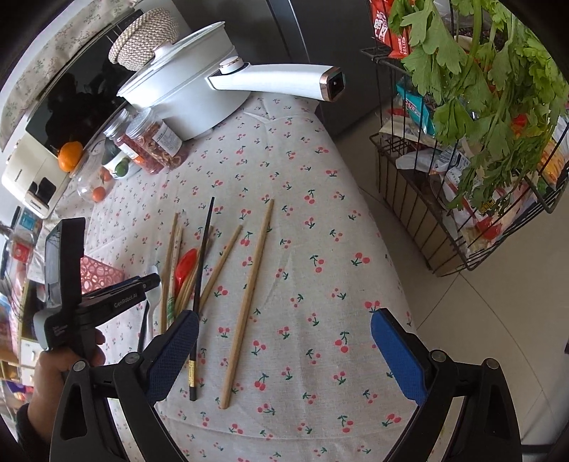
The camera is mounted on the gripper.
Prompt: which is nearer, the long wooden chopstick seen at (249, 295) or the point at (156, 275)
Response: long wooden chopstick seen at (249, 295)

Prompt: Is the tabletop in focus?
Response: Yes, the tabletop looks reasonably sharp and is evenly lit.

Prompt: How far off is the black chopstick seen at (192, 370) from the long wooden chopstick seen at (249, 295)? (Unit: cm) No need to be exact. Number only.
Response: 11

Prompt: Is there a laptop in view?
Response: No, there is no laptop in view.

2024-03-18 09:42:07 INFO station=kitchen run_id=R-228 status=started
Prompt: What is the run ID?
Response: The run ID is R-228.

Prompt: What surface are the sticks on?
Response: A white tablecloth with a small red print

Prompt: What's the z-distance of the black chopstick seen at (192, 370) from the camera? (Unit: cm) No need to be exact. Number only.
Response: 20

